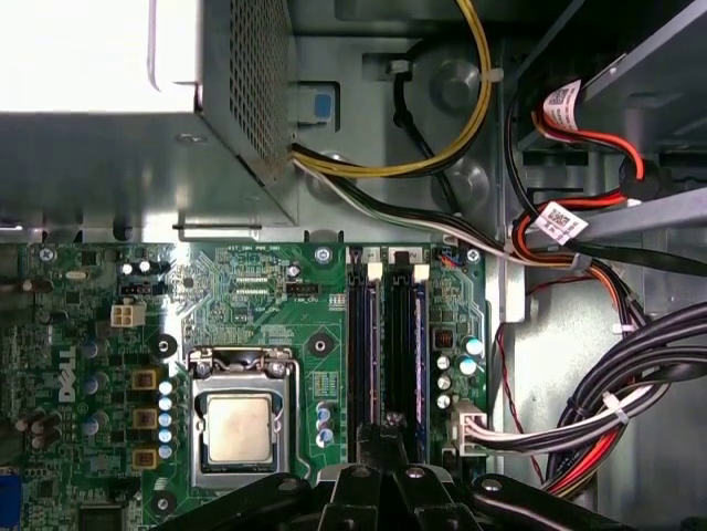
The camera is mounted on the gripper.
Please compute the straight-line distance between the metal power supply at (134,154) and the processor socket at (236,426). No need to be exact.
about 15 cm
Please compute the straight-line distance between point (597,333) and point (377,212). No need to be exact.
about 14 cm
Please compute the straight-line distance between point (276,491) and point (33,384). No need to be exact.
about 17 cm
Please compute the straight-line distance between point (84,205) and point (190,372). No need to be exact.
about 9 cm
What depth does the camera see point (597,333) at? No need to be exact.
about 23 cm
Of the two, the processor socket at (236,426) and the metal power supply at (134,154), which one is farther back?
the processor socket
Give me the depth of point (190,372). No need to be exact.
about 21 cm
